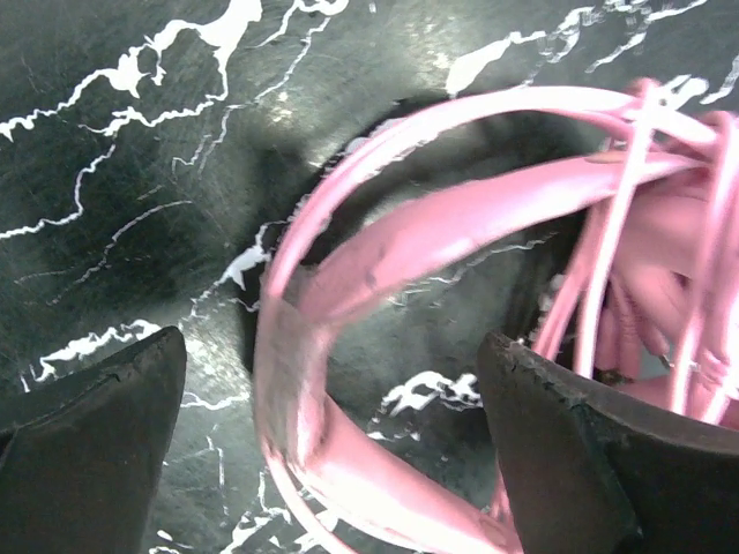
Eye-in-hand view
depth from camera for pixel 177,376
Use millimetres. 139 mm
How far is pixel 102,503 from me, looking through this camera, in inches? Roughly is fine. 4 in
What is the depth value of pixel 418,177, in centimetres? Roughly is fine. 18 cm
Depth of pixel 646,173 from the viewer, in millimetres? 143 mm
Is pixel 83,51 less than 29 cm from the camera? yes
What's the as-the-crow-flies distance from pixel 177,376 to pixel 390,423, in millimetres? 101 mm
